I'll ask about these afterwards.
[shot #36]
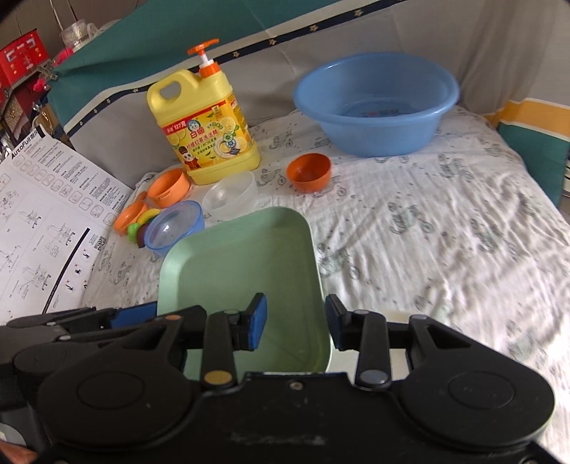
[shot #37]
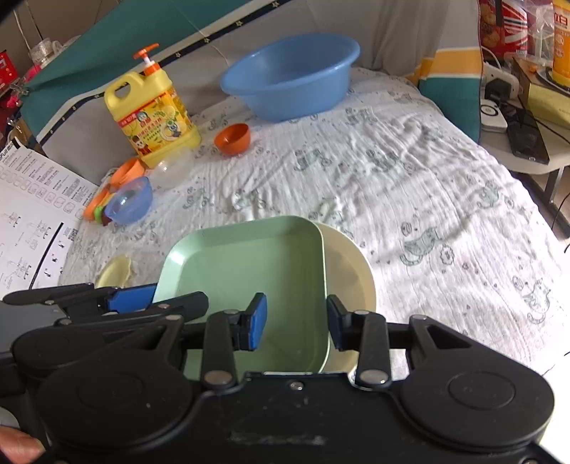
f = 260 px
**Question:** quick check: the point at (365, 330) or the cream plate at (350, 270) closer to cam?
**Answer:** The point at (365, 330).

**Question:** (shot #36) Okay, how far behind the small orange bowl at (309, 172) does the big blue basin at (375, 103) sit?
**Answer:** Approx. 7.9 centimetres.

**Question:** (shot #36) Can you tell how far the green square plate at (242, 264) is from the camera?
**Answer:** Approx. 18.5 centimetres.

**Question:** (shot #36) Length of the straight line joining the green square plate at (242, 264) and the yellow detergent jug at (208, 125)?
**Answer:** Approx. 31.3 centimetres.

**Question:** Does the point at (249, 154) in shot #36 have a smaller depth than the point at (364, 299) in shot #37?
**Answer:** No.

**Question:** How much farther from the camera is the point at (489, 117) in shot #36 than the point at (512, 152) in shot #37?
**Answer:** 9.8 centimetres.

